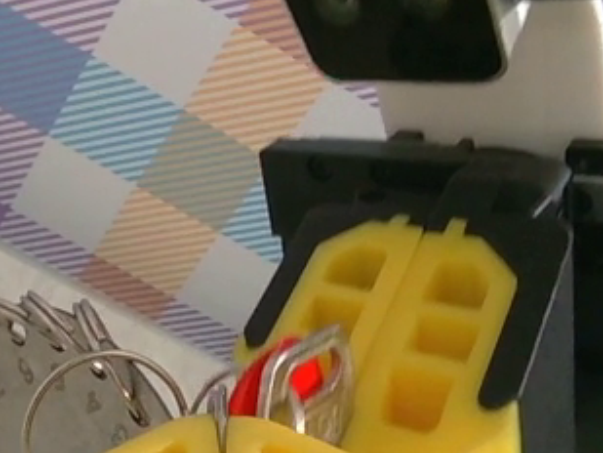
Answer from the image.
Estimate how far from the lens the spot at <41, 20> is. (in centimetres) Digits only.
59.3
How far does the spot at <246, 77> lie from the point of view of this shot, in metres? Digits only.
0.617
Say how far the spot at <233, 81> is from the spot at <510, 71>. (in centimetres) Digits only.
47.2
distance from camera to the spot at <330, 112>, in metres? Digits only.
0.632
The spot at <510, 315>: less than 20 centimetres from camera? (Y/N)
Y.
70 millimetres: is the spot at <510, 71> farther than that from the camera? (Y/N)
Y.
